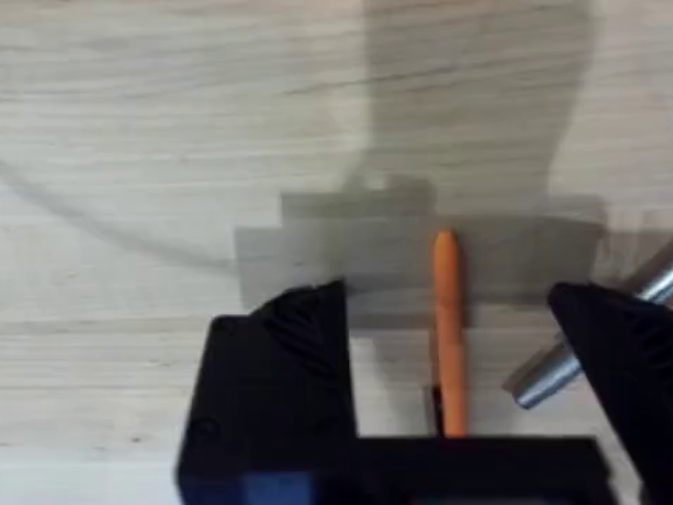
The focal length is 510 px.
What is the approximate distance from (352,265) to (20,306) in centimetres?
13.9

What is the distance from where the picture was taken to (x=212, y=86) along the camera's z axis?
166mm

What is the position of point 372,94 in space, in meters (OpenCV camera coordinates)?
(0.012, -0.052, 0.168)

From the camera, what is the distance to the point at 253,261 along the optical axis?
7.89 inches

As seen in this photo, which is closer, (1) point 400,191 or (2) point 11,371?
(1) point 400,191

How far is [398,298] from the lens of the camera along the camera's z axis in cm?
21.0

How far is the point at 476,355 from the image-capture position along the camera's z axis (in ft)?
0.741

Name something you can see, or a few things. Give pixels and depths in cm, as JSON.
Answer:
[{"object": "grey pen", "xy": [669, 286], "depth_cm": 19.9}, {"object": "orange pen", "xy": [447, 330], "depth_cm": 20.9}]

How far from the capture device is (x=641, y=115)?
0.172m

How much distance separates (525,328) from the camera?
0.717ft

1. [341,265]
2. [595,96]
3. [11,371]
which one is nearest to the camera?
[595,96]

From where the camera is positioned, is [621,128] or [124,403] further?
[124,403]

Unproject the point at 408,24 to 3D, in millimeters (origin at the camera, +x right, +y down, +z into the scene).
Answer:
(22, -70, 157)

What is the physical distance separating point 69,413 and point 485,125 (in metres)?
0.226

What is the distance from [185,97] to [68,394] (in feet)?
0.510

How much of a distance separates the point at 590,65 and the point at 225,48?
11.6 centimetres

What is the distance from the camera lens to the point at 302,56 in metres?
0.162

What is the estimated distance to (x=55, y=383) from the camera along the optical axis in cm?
23.3
